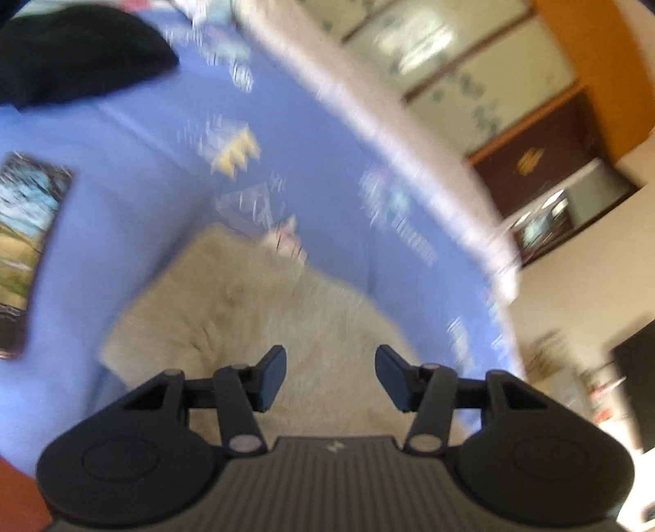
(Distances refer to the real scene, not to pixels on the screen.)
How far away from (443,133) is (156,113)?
208.5 cm

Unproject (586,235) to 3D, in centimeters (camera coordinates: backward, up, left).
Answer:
(-167.7, 34.2, -187.9)

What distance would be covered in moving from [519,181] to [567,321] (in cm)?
133.2

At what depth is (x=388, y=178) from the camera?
804mm

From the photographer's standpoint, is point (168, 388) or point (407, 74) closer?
point (168, 388)

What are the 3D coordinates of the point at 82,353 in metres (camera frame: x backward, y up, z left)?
(-0.138, -0.046, 0.157)

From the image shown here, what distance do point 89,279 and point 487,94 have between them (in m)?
2.31

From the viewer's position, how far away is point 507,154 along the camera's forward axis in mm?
2045

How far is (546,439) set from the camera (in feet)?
0.16

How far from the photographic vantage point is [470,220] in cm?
96.2

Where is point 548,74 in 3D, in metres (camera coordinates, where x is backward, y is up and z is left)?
(-1.381, 1.477, -1.537)

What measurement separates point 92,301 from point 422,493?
0.21 meters

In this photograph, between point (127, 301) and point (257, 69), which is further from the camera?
point (257, 69)

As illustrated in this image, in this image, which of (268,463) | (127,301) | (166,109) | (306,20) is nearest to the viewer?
(268,463)

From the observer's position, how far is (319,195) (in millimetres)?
462

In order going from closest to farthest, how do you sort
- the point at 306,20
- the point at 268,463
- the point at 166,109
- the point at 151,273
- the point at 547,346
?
the point at 268,463, the point at 151,273, the point at 166,109, the point at 306,20, the point at 547,346

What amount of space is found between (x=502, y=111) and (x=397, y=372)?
232.3 cm

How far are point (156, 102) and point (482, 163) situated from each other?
2446mm

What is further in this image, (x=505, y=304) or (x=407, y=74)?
(x=407, y=74)

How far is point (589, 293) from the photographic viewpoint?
4.910 feet

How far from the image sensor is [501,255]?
1.04 metres

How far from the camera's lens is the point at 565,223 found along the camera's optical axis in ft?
7.89

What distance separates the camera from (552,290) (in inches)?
68.64
